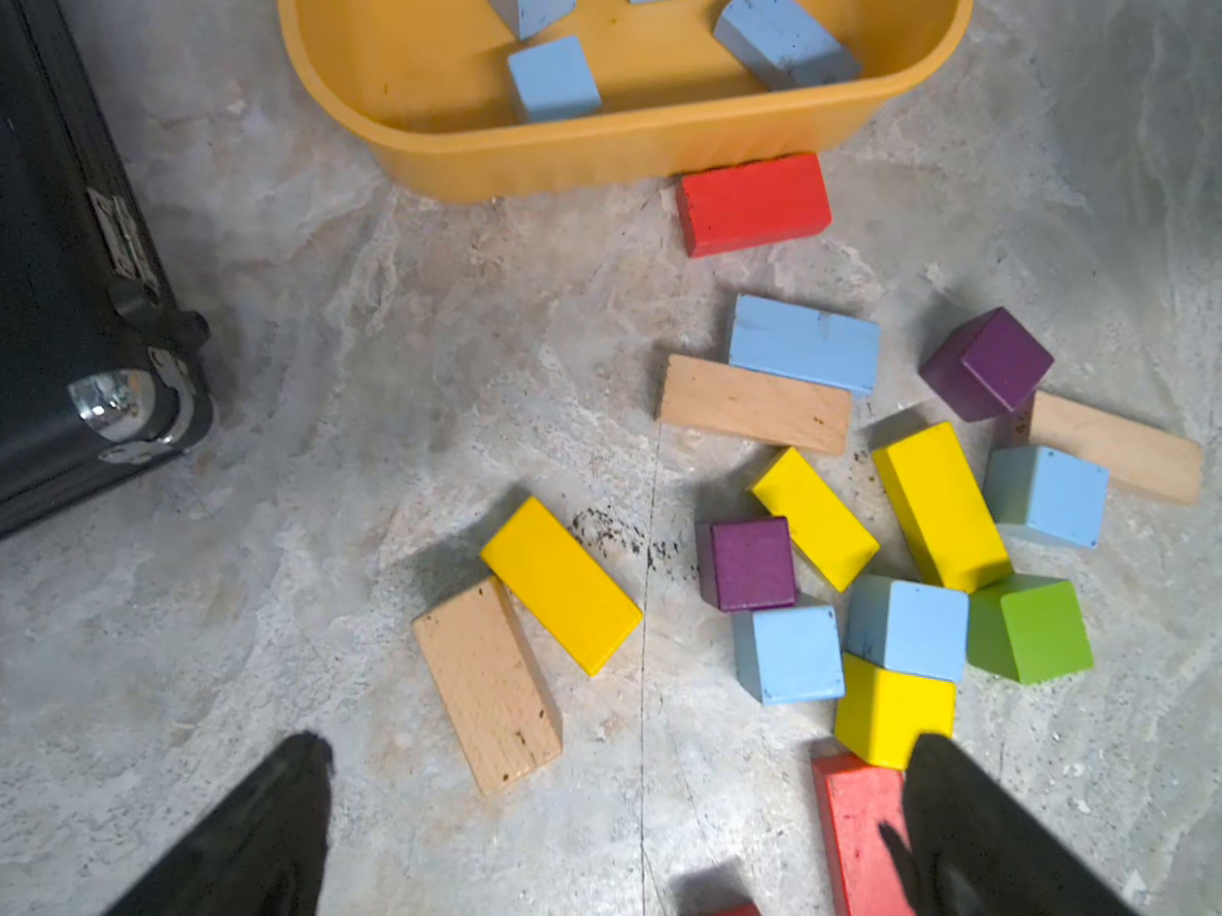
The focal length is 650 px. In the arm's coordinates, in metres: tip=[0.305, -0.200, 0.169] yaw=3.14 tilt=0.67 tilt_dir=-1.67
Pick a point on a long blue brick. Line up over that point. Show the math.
Long blue brick: at (802, 342)
Where the gripper would land: (584, 615)
Error right in the image ≈ 0.088 m
Error up in the image ≈ 0.098 m
Image right, in the arm's axes = (cos(yaw), sin(yaw)) = (cos(3.14), sin(3.14)) = (-1.000, 0.002)
Image up, in the arm's axes = (-sin(yaw), cos(yaw)) = (-0.002, -1.000)
Move = error right × image right + error up × image up = 0.088 × (-1.000, 0.002) + 0.098 × (-0.002, -1.000) = (-0.088, -0.098) m
New position = tip + move = (0.305, -0.200) + (-0.088, -0.098) = (0.217, -0.298) m
Distance to move = √((-0.088)² + (-0.098)²) = 0.132 m
Lined up before moving (within 0.02 m)? 0.132 ≥ 0.02, so no
